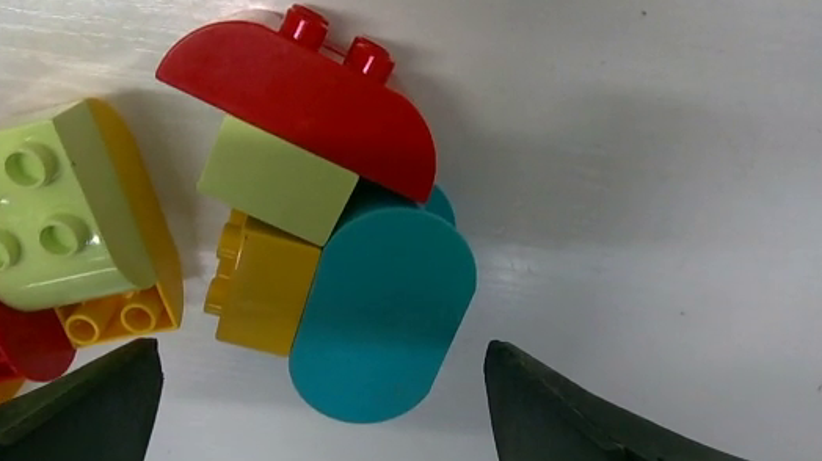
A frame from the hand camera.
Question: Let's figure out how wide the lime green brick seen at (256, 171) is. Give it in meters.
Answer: That'd be about 0.018 m.

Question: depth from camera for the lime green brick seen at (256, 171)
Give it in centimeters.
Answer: The camera is 13.4 cm from the lime green brick seen at (256, 171).

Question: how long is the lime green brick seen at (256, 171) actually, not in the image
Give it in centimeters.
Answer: 3.1 cm end to end.

